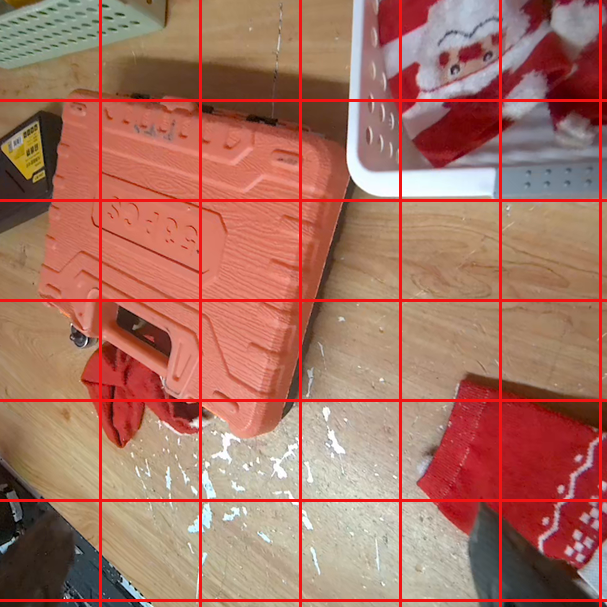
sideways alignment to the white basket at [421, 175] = right 2.6 inches
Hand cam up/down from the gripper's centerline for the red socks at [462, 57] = up
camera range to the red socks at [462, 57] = 8.2 inches
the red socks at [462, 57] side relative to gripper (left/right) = right
